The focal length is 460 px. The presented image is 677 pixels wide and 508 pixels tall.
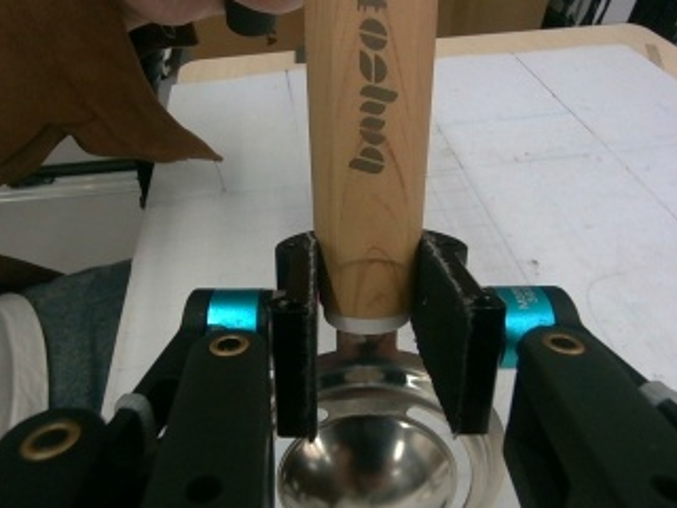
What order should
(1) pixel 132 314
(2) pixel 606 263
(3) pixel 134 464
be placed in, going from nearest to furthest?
(3) pixel 134 464
(1) pixel 132 314
(2) pixel 606 263

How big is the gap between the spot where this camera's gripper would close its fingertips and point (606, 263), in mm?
252

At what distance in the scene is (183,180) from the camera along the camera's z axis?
368 millimetres

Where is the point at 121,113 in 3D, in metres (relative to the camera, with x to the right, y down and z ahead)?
(-0.125, -0.081, 0.259)

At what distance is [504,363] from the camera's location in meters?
0.079

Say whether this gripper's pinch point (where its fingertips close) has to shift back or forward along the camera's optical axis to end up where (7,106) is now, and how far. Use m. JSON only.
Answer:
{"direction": "forward", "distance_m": 0.130}

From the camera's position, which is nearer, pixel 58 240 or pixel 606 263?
pixel 606 263

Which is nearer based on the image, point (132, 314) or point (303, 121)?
point (132, 314)

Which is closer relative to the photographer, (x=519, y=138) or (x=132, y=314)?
(x=132, y=314)

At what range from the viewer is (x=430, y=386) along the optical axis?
0.099m

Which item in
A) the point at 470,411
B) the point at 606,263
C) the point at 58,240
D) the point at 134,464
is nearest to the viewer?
the point at 134,464

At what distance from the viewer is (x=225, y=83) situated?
487 mm

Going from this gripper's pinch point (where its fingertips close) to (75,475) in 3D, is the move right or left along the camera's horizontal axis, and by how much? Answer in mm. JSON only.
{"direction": "left", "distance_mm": 32}

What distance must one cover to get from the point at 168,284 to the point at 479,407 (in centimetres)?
25.0

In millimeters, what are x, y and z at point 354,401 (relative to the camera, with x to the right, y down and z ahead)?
(3, 31, 98)

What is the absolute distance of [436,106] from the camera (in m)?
0.446

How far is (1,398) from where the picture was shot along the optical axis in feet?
1.004

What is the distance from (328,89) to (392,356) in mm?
58

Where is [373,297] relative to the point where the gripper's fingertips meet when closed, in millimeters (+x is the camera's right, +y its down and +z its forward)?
(4, 1, -10)

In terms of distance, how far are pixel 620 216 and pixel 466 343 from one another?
315mm

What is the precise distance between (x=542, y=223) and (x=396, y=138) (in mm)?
271

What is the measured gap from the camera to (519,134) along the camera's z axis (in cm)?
41.1

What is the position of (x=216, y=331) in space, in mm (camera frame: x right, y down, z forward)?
(-19, 12, 72)

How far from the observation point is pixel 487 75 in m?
0.493

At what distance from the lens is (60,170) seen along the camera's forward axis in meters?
1.562

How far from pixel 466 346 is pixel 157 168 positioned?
1.183 feet

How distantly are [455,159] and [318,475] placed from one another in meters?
0.329
